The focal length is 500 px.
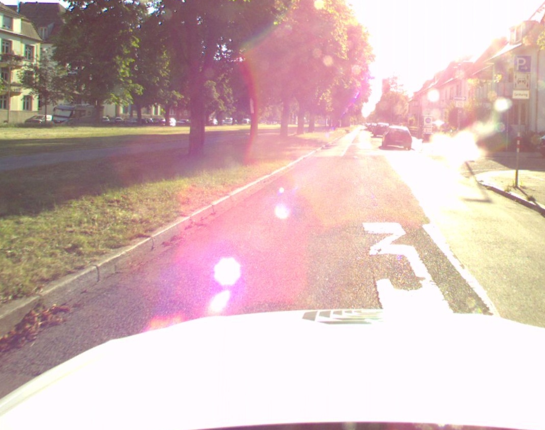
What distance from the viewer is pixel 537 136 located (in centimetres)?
2819

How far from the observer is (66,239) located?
6.25 meters

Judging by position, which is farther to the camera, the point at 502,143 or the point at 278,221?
the point at 502,143

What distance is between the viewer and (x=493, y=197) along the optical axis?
1089 cm

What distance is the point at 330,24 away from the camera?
23.5m

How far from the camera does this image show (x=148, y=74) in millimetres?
71616

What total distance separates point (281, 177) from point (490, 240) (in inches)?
340

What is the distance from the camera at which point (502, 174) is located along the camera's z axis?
1591cm

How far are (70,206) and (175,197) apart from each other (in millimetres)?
1706

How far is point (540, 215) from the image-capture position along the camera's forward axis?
8.81m

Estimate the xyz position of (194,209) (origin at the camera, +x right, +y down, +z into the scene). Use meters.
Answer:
(-1.24, -0.13, 8.66)

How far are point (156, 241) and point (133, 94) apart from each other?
206 ft

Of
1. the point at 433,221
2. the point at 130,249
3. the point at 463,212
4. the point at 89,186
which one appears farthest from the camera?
the point at 89,186

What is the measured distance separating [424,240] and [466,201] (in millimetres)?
3883

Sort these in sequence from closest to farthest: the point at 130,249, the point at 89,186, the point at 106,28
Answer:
the point at 130,249 → the point at 89,186 → the point at 106,28

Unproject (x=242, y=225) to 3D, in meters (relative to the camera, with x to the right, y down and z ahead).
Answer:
(-0.43, 0.12, 8.17)

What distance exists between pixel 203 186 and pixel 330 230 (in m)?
3.87

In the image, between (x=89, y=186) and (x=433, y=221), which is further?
(x=89, y=186)

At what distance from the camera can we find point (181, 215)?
8.08 m

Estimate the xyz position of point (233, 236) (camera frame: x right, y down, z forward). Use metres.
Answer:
(-0.50, 0.27, 7.28)

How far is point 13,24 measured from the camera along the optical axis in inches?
2485

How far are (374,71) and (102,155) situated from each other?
127ft

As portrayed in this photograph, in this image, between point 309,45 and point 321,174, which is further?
point 309,45
